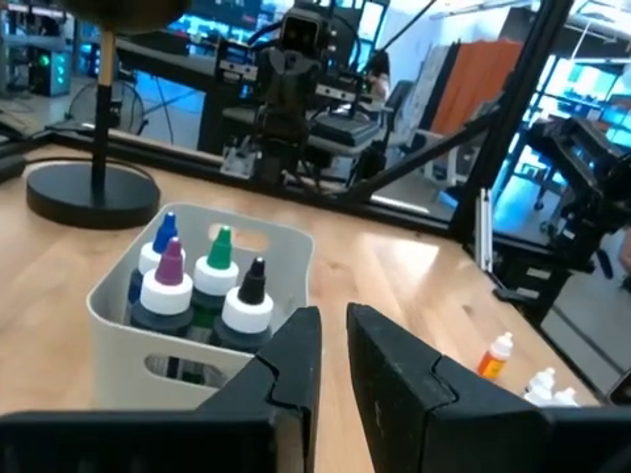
> Next: depth of the point at x=439, y=61 minus depth of the point at x=375, y=331. A rough figure will do.
167 inches
> Calculate the distance from the point at x=593, y=83 to the point at x=142, y=146. A rough figure will do.
193 inches
> Give me the depth of the point at x=16, y=263. A rough figure will do.
14 inches
